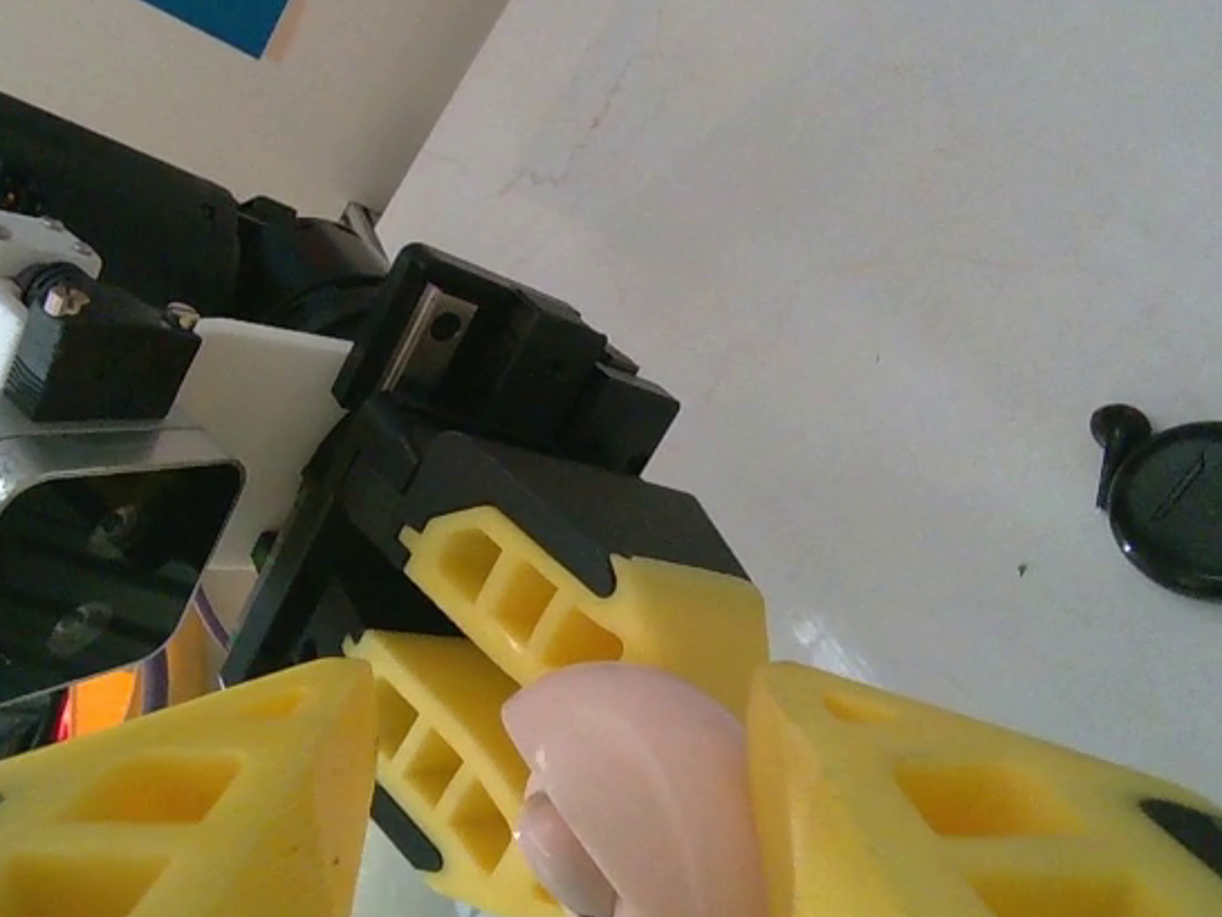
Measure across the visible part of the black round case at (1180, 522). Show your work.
True size ≈ 4.7 cm
Endpoints: (1180, 424), (1180, 595)
Apparent size = 595 − 424 = 171 px
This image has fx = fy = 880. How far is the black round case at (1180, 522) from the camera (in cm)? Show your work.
Depth = focal length × true size ÷ apparent size = 880 × 4.7 ÷ 171 = 24.2 cm
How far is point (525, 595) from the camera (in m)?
0.13
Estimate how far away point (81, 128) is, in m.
0.20
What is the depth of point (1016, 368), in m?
0.30
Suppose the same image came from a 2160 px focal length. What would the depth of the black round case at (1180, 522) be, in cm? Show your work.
Depth = focal length × true size ÷ apparent size = 2160 × 4.7 ÷ 171 = 59.4 cm
